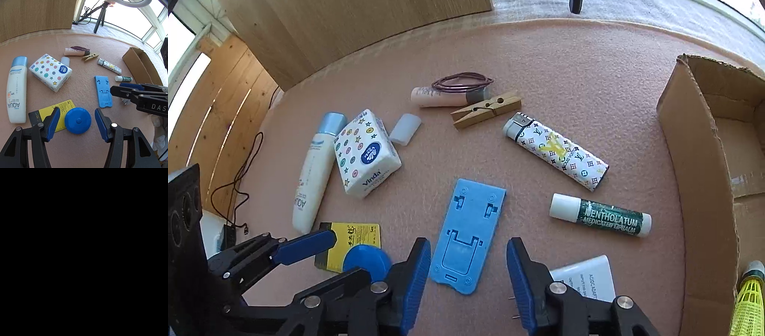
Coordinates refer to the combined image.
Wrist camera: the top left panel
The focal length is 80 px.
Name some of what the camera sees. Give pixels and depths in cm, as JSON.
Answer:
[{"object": "white sunscreen bottle", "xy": [17, 89], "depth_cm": 10.5}, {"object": "round blue tape measure", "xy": [78, 121], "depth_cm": 12.6}, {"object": "tissue pack", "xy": [50, 71], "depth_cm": 13.8}]

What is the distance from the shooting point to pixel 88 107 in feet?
0.525

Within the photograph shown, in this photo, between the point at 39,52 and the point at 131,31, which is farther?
the point at 131,31

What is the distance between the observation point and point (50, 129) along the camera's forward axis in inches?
2.64

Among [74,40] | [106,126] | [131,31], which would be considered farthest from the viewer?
[131,31]

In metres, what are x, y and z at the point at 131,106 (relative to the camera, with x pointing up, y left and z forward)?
(-0.063, -0.142, 0.199)

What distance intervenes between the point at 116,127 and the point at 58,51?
217 mm

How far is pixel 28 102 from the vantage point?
12.5cm

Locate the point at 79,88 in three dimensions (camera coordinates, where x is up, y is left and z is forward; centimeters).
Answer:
(-0.9, 1.0, 17.3)

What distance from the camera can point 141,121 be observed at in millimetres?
188

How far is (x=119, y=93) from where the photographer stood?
13.0 cm

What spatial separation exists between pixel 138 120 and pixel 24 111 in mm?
298

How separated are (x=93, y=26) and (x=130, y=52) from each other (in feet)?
0.930

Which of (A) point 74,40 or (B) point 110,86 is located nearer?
(B) point 110,86

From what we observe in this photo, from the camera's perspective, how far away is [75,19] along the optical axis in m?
0.330

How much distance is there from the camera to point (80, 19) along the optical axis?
334 mm

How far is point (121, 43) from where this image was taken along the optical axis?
371 mm
